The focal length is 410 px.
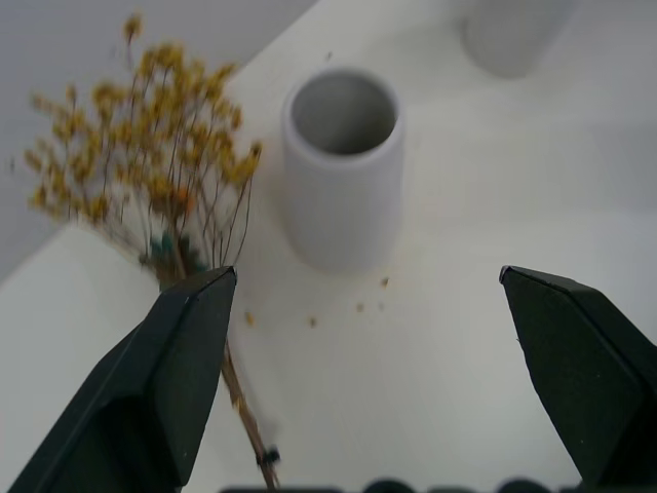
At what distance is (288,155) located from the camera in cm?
19.4

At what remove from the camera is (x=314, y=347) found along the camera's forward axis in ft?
0.960

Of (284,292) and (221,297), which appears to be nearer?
(221,297)

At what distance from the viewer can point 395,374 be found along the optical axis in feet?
0.931

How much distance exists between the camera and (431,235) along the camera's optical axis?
31.1 centimetres

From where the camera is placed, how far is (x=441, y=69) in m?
0.357

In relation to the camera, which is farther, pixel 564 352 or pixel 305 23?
pixel 305 23

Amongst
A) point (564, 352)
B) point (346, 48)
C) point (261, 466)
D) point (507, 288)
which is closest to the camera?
point (564, 352)

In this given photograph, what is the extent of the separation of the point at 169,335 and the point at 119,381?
1.0 cm

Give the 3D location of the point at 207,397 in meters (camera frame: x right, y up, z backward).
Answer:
(-0.024, -0.030, -0.082)

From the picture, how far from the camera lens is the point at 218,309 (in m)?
0.090

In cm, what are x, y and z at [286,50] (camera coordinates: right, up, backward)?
(-3.8, 18.4, -37.2)

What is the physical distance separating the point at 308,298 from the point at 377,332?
5.6 cm

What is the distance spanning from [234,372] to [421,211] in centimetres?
18.4

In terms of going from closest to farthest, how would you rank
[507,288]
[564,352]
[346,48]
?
[564,352], [507,288], [346,48]

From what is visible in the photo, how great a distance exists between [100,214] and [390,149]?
0.218 meters

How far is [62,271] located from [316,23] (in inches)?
12.34

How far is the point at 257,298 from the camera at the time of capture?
303 mm

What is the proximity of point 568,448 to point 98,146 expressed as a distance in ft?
0.948

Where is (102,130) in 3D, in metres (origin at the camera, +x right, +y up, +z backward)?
(-0.149, 0.078, -0.264)

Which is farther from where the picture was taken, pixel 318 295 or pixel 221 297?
pixel 318 295

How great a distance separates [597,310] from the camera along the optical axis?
0.074m

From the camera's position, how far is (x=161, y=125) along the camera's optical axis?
27.3 cm
